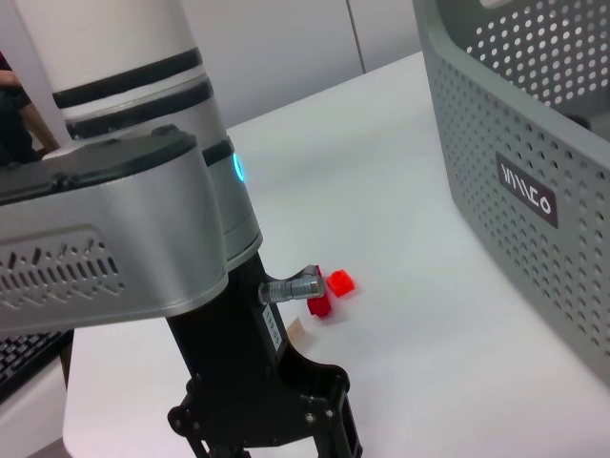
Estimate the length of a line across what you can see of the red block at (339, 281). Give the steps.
True span ≈ 1.8 cm
Edge pixels: (334, 272), (345, 293)
Span in the image = √((345 − 334)² + (293 − 272)²) = 24 px
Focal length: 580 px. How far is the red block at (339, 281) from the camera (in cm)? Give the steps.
Distance = focal length × true span / span in the image = 580 × 1.8 / 24 = 43.5 cm
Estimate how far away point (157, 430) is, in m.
0.383
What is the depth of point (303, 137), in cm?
63.4
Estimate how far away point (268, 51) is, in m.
0.719
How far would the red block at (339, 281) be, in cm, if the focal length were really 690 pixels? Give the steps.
Distance = focal length × true span / span in the image = 690 × 1.8 / 24 = 51.8 cm
